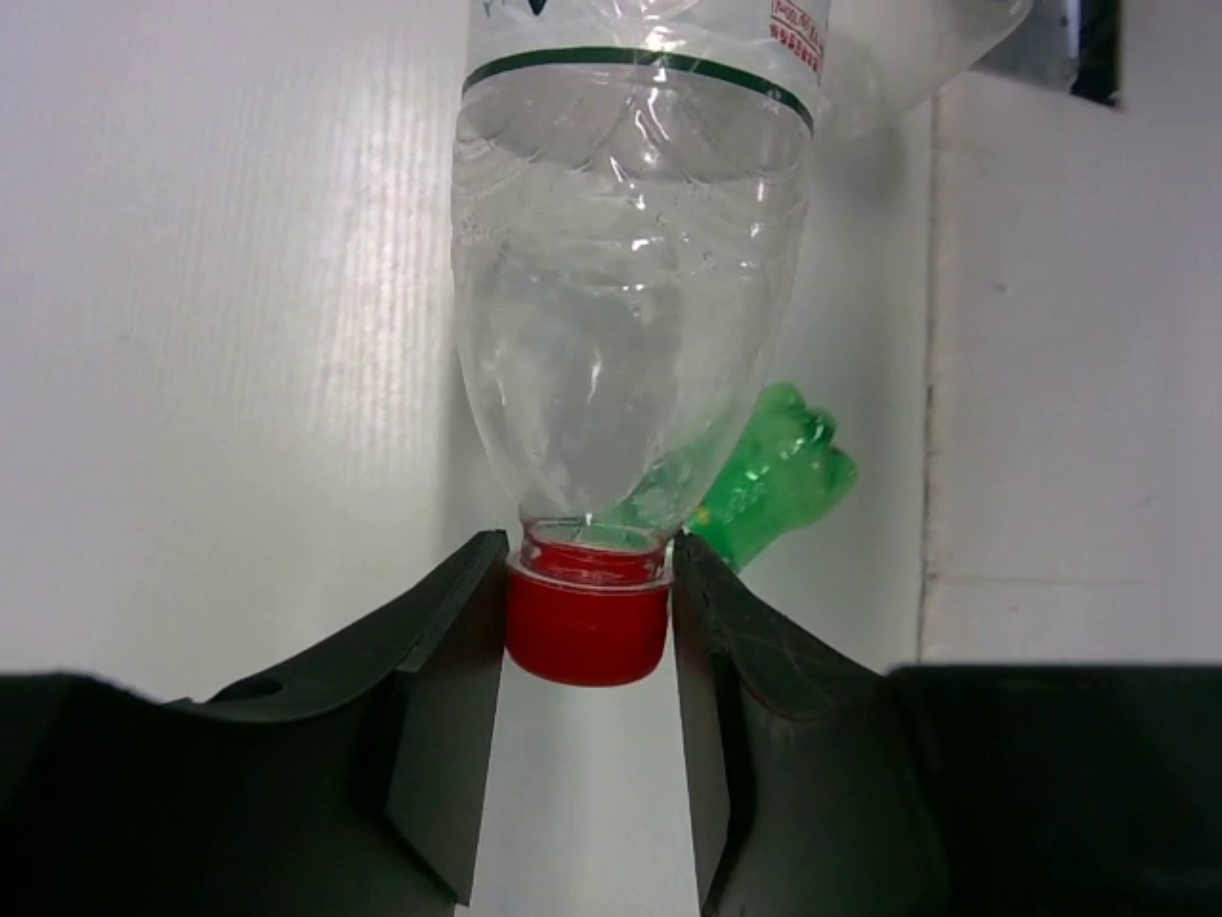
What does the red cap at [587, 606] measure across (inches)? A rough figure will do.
About 1 in, judging by the image.

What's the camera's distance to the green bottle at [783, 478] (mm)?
318 mm, roughly.

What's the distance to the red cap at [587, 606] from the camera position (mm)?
125 mm.

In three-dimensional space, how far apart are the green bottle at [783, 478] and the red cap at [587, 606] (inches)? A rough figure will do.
Roughly 8 in.

